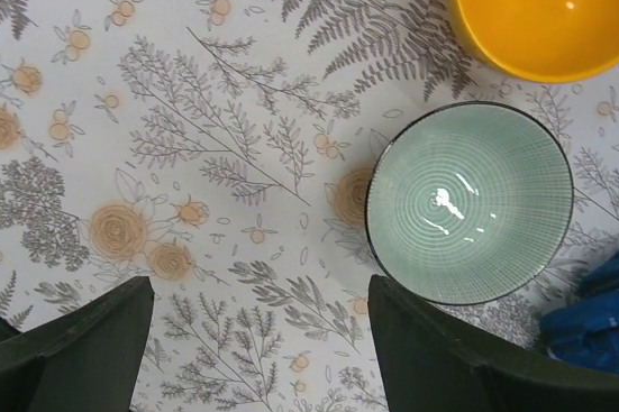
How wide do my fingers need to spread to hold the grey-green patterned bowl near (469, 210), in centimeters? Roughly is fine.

About 11 centimeters.

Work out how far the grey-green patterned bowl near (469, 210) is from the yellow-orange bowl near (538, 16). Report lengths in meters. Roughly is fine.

About 0.12 meters.

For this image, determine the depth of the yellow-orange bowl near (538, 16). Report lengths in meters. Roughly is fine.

About 0.25 meters.

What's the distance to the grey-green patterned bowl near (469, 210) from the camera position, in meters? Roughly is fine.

About 0.28 meters.

